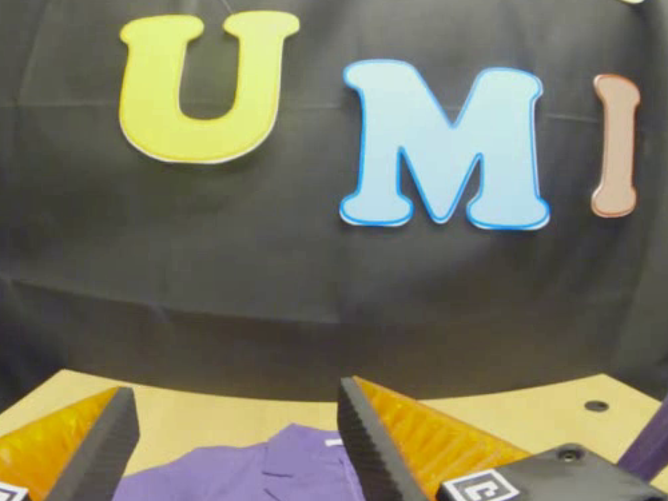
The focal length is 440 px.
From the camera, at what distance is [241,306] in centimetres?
75.0

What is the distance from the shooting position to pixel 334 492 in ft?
1.51

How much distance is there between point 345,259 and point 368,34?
489 mm

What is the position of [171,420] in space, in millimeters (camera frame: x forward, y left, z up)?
(646, 256, -342)

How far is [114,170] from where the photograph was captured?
2.371 ft

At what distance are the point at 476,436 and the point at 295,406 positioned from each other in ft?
2.34

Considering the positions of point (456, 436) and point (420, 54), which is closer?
point (456, 436)

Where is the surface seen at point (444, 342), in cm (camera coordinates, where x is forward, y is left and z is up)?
(79.3, -21.7, -20.3)

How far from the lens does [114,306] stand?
29.05 inches

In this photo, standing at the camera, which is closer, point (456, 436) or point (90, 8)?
point (456, 436)

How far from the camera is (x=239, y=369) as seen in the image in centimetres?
76.4

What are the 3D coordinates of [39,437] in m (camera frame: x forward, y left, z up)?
(0.091, 0.078, -0.066)

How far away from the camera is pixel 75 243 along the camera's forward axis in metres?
0.73

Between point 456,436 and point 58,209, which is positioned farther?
point 58,209

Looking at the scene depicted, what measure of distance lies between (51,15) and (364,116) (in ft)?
2.58

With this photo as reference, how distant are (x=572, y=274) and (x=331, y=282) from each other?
20.41 inches

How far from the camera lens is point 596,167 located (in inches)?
30.85

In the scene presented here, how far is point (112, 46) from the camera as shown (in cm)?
71.3

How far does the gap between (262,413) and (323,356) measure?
163mm

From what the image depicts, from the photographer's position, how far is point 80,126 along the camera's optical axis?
716 millimetres

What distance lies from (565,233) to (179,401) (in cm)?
83.4
